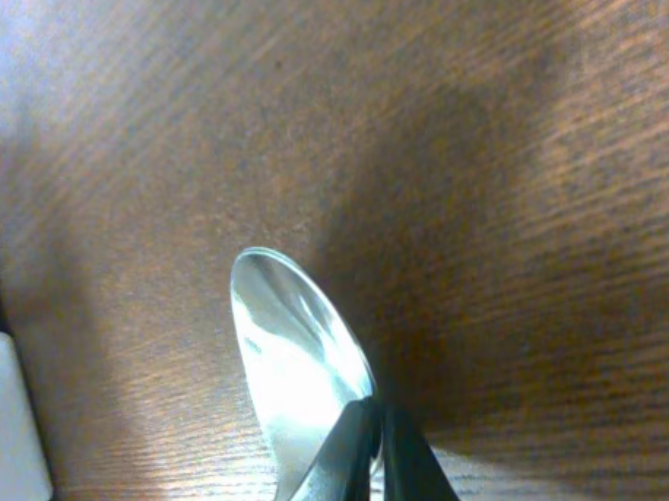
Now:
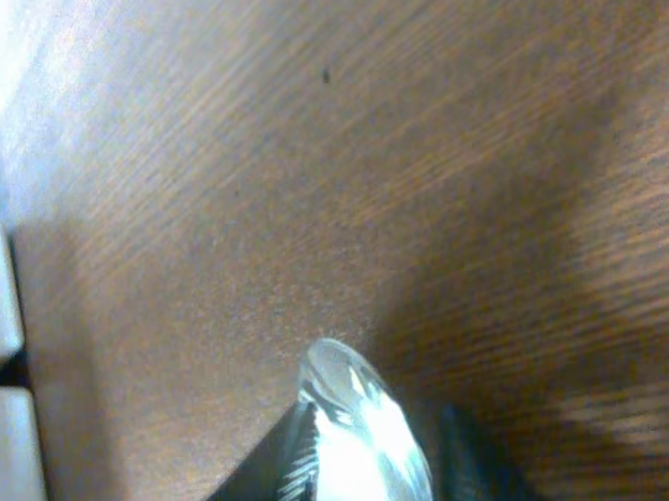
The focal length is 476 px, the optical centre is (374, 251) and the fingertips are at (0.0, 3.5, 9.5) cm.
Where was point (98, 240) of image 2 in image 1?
[82, 147]
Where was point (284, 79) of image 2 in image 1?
out of view
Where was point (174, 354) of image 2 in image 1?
[196, 279]
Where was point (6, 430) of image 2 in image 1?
out of view
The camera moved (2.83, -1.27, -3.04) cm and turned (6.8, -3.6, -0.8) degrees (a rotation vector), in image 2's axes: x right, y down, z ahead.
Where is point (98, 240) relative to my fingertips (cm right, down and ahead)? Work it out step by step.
Match in image 1: (82, 147)
Lens distortion: small
Corrected for the turn = (82, 147) rotated by (-6.8, 3.6, 0.8) degrees = (128, 204)
Parallax in y = 204 − 240 = -36 px
Pixels from centre = 204 − 251 = -47 px
Depth = (focal length × move down − pixels from centre × move ahead) / parallax = (476 × (-1.27) − (-47) × (-3.04)) / (-36) = (-604.52 − 142.88) / (-36) = -747.4 / (-36) = 20.8 cm
Right of the camera = (x − centre x) × depth / focal length = (98 − 374) × 20.8 / 476 = -12.1 cm
Down from the camera = (y − centre y) × depth / focal length = (240 − 251) × 20.8 / 476 = -0.5 cm
Offset = (right, down, depth) − fingertips = (-12.1, -0.5, 20.8) − (0.0, 3.5, 9.5) = (-12.1, -4.0, 11.3) cm
Between the fingers? no
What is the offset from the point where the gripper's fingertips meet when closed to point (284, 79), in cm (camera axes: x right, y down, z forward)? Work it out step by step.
Match in image 1: out of view, so can't triangulate
Estimated depth ≈ 13.3 cm
Right of the camera = (x − centre x) × depth / focal length = (284 − 374) × 13.3 / 476 = -2.5 cm
Down from the camera = (y − centre y) × depth / focal length = (79 − 251) × 13.3 / 476 = -4.8 cm
Offset = (right, down, depth) − fingertips = (-2.5, -4.8, 13.3) − (0.0, 3.5, 9.5) = (-2.5, -8.3, 3.8) cm
Between the fingers? no
